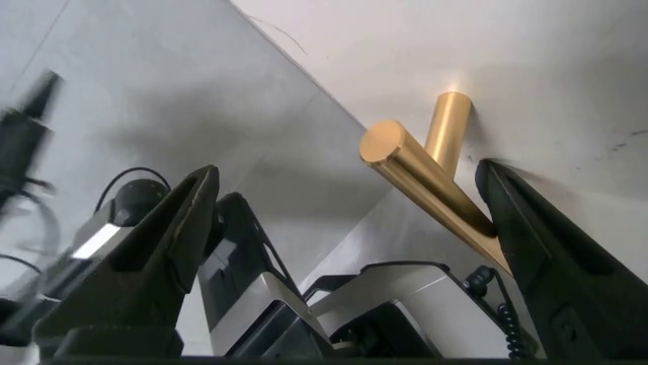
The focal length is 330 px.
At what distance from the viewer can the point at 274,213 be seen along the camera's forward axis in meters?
0.846

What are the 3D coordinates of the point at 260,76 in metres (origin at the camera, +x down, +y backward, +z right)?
(-0.194, -0.611, -0.112)

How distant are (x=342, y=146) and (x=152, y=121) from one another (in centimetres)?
39.9

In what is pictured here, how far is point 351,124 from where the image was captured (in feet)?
2.454

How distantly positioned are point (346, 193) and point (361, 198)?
0.181 ft

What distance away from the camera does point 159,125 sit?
1.986ft

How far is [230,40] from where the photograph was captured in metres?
0.555

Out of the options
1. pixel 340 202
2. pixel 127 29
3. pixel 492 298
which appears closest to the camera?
pixel 127 29

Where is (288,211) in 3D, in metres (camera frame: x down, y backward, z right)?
(0.074, -0.855, -0.086)

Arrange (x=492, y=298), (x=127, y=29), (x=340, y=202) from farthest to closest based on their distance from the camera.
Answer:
(x=340, y=202)
(x=492, y=298)
(x=127, y=29)

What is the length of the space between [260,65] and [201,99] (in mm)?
123

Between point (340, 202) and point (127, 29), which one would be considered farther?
point (340, 202)

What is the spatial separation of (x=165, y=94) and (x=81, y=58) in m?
0.126

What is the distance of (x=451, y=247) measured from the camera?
757 mm

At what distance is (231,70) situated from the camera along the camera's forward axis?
23.04 inches

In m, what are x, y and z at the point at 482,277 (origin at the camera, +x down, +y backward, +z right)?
(0.195, -0.682, 0.331)

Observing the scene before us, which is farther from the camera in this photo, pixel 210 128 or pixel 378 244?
pixel 378 244

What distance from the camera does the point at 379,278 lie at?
77.1cm

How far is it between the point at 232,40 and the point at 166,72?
0.122 meters

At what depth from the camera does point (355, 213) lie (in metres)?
0.942

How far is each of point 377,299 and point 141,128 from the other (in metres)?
0.590

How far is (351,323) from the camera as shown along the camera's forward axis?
69.8 centimetres

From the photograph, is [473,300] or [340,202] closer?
[473,300]
